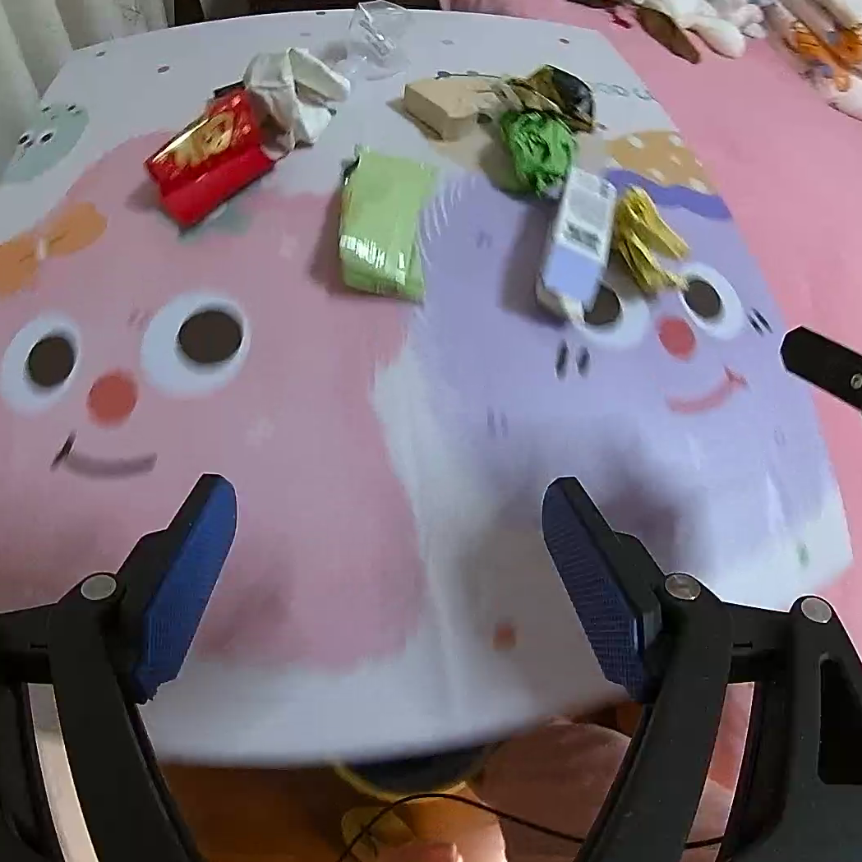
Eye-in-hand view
<question>how far is it the tan box near (445, 108) to the red packet near (211, 157)
A: 39.9 cm B: 20.0 cm</question>
<answer>B</answer>
<question>Camera-to-red packet near (211, 157) range?
A: 34.5 cm B: 11.7 cm C: 20.1 cm D: 59.3 cm</question>
<answer>A</answer>
<question>To grasp the light green pack near (380, 223), what opening width is needed?
A: 5.6 cm B: 2.4 cm C: 8.6 cm D: 3.7 cm</question>
<answer>A</answer>
<question>the depth at the cartoon-printed table near (285, 453)?
A: 28.3 cm B: 53.2 cm</question>
<answer>A</answer>
